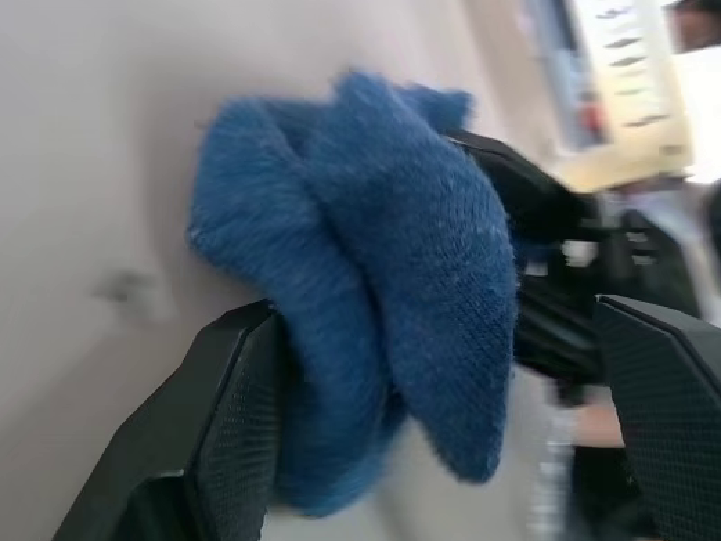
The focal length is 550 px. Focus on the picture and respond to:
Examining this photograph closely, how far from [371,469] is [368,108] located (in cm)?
6.6

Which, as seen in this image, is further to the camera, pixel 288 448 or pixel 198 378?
pixel 288 448

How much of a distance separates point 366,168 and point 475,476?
5.4cm

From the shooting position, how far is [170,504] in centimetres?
6.3

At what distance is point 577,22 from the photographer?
310 millimetres

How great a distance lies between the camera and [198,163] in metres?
0.094

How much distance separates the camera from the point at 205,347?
8.2 centimetres

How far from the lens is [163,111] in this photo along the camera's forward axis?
95mm

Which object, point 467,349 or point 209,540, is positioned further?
point 467,349

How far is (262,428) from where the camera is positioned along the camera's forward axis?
8.5 centimetres

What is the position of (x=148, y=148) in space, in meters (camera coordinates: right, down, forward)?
(-0.034, -0.020, 0.090)

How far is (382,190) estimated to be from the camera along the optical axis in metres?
0.094

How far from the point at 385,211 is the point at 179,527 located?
0.056 metres

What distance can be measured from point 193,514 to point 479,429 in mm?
44

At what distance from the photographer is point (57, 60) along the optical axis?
0.264ft

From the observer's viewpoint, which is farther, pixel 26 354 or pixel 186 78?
pixel 186 78

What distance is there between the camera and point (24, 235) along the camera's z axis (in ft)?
0.236

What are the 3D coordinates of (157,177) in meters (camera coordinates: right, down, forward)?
(-0.033, -0.015, 0.090)

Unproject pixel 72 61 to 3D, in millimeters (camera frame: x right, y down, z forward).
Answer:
(-42, -31, 82)

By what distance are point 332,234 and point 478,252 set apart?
0.026m

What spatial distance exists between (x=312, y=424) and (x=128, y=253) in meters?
0.041
